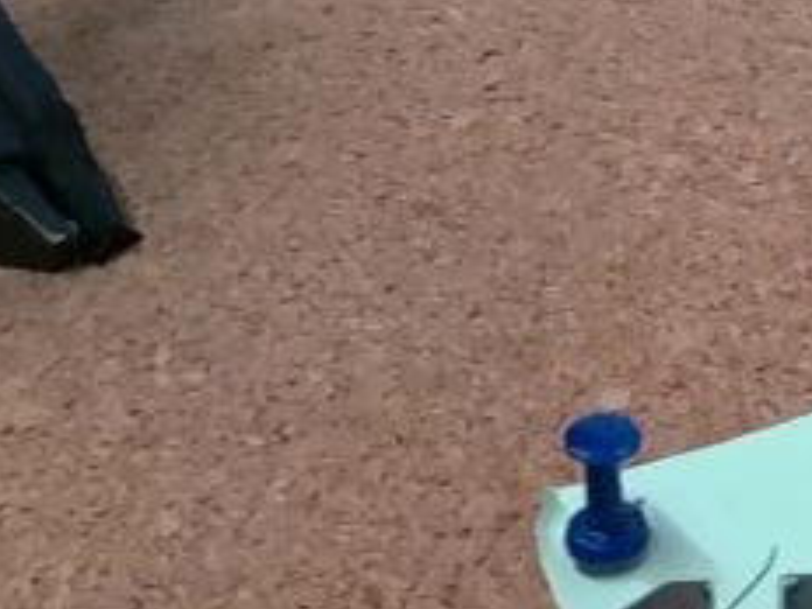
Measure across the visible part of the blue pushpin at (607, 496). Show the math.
True span ≈ 1.5 cm
Opposite edges: (607, 411), (607, 575)
Span in pixels = 575 − 411 = 164 px
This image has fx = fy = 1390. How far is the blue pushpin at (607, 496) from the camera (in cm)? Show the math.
Distance = focal length × true span ÷ span in pixels = 1390 × 1.5 ÷ 164 = 12.7 cm
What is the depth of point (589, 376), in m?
0.146
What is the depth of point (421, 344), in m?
0.151
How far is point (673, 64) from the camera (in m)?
0.192
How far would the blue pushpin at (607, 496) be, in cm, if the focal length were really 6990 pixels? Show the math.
Distance = focal length × true span ÷ span in pixels = 6990 × 1.5 ÷ 164 = 63.9 cm
